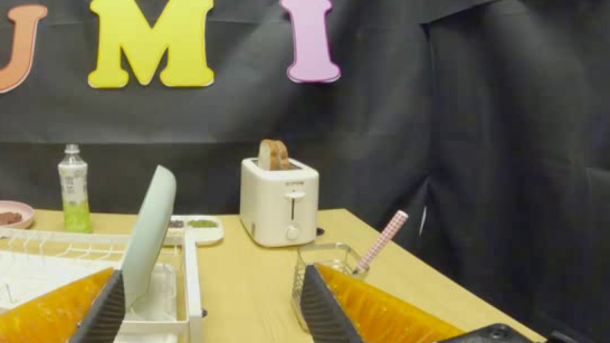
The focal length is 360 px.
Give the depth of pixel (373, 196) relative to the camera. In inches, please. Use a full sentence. The range from the camera to pixel (373, 196) is 43.7 in.
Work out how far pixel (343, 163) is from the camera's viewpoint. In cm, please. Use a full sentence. Along the camera's viewing axis, pixel (343, 163) is 107.0 cm out.
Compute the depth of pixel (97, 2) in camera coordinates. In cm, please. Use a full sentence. The distance between the lens and pixel (97, 2) is 75.4 cm.
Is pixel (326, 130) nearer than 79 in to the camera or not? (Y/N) Y.
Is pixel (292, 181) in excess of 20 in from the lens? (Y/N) Y.
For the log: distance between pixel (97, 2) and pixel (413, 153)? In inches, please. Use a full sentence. distance from pixel (97, 2) to pixel (413, 153) is roughly 42.3 in
